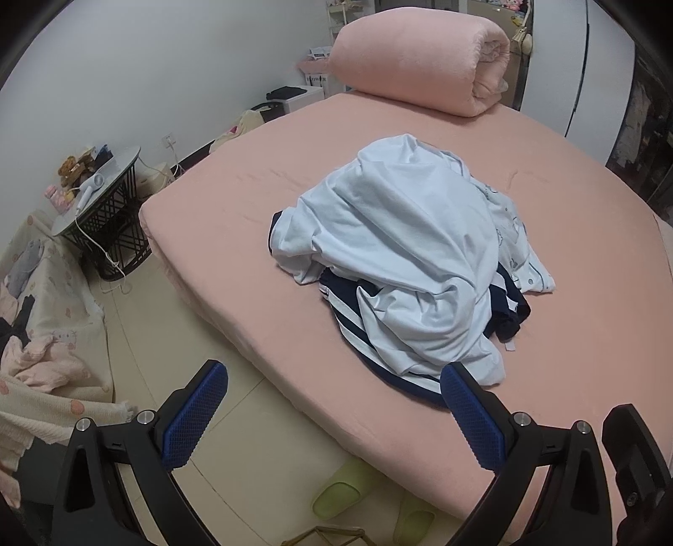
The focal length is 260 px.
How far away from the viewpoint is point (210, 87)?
3.759 ft

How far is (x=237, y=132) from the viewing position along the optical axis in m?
1.405

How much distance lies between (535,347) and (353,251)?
0.297 metres

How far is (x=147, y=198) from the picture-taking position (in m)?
1.131

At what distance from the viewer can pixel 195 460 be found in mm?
586

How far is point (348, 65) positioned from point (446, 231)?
87.0 centimetres

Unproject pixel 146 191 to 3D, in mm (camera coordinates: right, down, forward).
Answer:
(-1056, -543, 1099)

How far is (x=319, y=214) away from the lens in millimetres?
331

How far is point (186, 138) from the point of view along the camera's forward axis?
1.264 m

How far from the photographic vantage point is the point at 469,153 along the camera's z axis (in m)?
0.548

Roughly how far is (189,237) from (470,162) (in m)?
0.662

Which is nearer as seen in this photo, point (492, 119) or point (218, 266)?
point (218, 266)

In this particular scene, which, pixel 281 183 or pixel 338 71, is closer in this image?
pixel 281 183

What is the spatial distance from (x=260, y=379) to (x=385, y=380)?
1.818 feet

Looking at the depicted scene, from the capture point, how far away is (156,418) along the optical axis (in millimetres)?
62

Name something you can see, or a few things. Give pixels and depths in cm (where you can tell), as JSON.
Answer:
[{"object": "patterned blanket", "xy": [51, 294]}, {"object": "crumpled pale blue-white garment", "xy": [404, 235], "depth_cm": 26.5}, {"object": "black wire side table", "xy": [105, 210]}, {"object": "pink bed", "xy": [295, 303], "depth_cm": 35.1}, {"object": "rolled pink duvet", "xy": [417, 59]}]

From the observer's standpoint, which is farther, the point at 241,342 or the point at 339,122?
the point at 339,122

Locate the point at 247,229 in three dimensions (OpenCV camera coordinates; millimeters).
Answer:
(-156, -105, 437)
